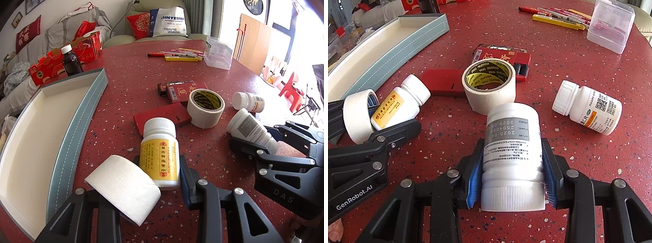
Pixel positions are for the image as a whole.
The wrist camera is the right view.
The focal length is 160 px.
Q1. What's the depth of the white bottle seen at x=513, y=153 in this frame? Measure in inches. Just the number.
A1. 3.4

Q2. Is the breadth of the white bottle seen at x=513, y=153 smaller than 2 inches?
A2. Yes.

